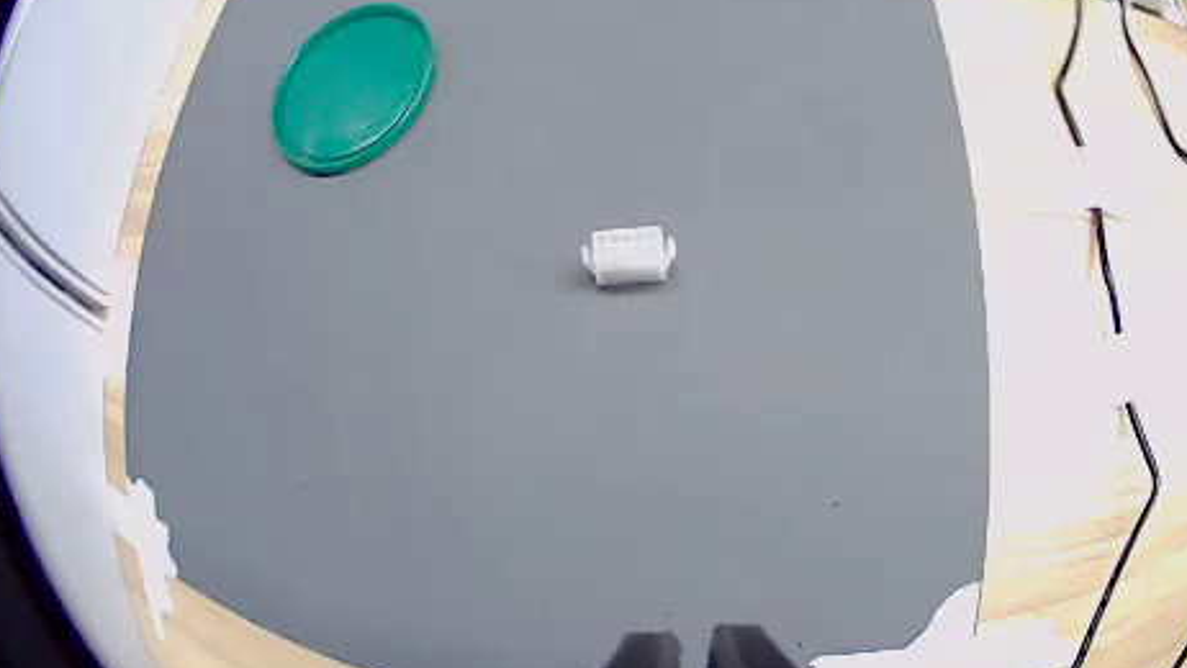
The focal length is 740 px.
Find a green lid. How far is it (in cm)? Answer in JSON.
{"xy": [355, 86], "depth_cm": 28.0}
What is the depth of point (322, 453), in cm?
23.0
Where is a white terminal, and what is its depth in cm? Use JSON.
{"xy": [623, 255], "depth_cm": 23.9}
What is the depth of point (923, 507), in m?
0.23
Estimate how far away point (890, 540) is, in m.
0.23
